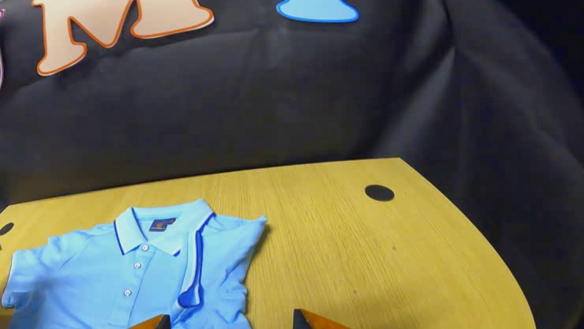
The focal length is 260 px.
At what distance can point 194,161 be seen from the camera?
48.1 cm

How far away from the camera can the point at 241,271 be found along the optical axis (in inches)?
10.28

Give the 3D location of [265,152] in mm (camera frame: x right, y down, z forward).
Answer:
(-53, -28, 521)

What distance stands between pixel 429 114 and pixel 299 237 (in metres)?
0.544

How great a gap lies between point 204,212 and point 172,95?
24.9 cm

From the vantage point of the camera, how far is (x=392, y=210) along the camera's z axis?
0.402 m

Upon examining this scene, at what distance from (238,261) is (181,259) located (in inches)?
3.08

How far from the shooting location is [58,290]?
7.33 inches

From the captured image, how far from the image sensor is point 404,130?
2.014 feet

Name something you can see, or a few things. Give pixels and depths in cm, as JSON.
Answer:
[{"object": "light blue polo shirt", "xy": [93, 291], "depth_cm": 20.5}, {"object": "wooden table", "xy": [393, 267], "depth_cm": 28.5}]

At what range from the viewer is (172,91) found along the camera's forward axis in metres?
0.406

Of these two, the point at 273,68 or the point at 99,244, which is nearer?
the point at 99,244

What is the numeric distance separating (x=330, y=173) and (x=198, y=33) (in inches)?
15.48

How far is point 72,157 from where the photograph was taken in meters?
0.388

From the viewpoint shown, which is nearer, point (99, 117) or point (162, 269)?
point (162, 269)

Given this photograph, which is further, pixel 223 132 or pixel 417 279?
pixel 223 132

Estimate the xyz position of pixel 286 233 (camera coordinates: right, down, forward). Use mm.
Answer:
(-6, 109, 342)

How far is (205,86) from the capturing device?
422 mm
